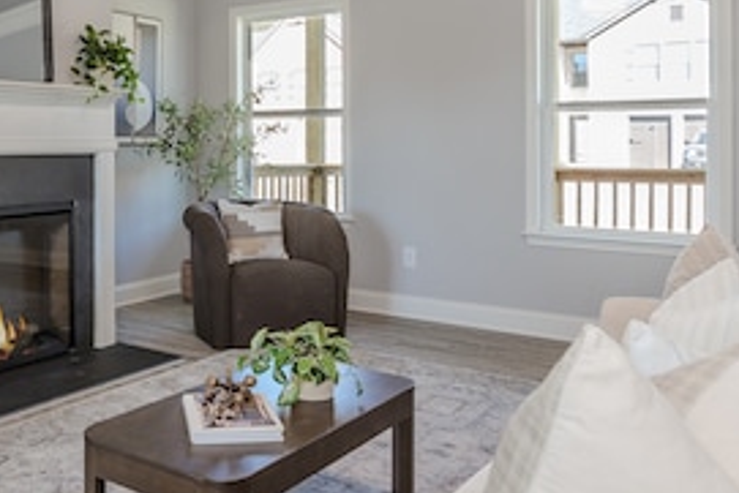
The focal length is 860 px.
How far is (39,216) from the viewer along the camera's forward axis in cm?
406

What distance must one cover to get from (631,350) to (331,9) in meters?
4.22

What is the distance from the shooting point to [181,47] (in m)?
5.97

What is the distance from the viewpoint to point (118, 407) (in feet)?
11.8

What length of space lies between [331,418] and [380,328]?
9.40 feet

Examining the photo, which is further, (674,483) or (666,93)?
(666,93)

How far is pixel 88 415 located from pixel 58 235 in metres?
1.14

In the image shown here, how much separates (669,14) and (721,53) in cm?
35

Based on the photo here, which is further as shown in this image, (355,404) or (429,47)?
(429,47)

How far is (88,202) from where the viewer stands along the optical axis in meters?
4.31

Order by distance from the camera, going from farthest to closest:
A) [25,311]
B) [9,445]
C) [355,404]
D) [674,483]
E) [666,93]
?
[666,93] → [25,311] → [9,445] → [355,404] → [674,483]

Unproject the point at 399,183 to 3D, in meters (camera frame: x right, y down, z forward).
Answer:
(0.17, -0.41, 5.57)

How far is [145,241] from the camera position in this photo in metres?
5.77

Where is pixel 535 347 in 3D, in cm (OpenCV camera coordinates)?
(86, 52, 502)

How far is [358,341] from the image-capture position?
4950 mm

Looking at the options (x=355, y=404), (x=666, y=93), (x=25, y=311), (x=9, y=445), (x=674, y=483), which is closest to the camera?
(x=674, y=483)

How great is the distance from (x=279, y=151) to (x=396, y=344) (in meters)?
1.84

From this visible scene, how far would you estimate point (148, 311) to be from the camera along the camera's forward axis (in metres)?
5.43

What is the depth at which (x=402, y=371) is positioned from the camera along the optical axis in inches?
172

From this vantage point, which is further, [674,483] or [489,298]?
[489,298]

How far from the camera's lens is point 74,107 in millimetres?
4146

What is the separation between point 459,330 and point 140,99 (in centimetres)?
248

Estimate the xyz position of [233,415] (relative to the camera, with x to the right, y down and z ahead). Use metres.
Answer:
(-0.37, 0.44, 2.30)
